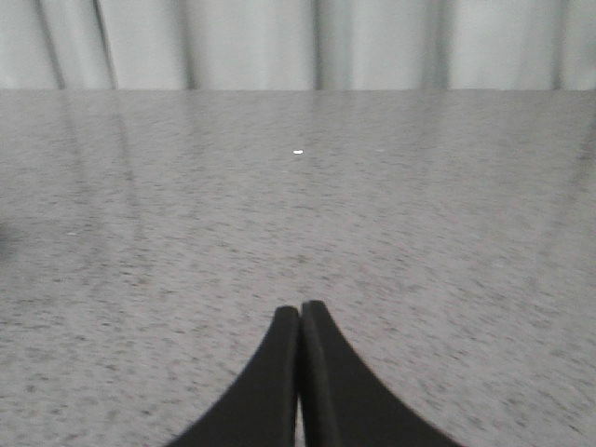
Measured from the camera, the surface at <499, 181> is 35 centimetres away.
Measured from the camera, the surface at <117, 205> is 33 centimetres away.
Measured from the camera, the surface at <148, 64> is 60 centimetres away.
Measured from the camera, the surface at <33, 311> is 23 centimetres away.
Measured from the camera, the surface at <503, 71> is 56 centimetres away.
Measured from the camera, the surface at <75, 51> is 60 centimetres away.
